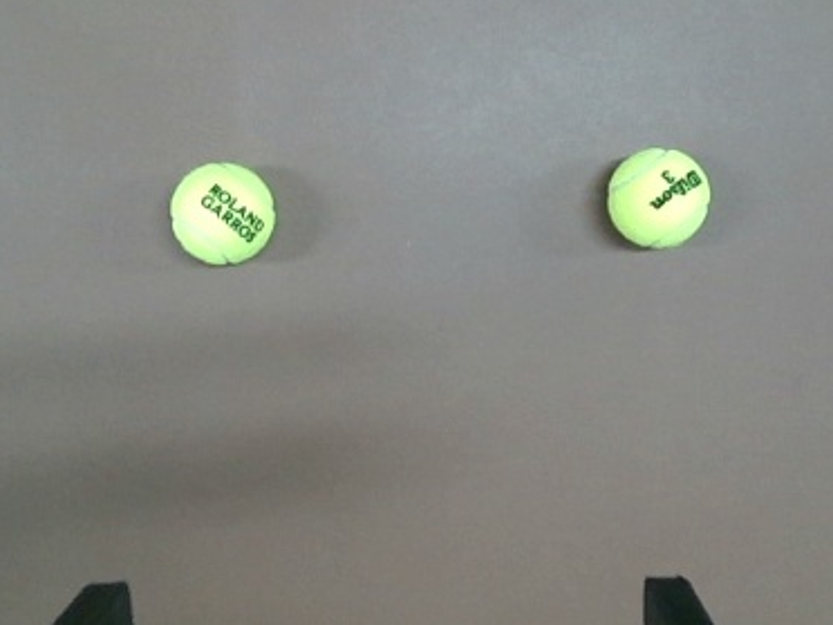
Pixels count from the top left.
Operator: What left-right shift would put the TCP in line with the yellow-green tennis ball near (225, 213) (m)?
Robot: left 0.127 m
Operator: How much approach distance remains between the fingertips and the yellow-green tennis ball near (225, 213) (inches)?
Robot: approx. 15.9 in
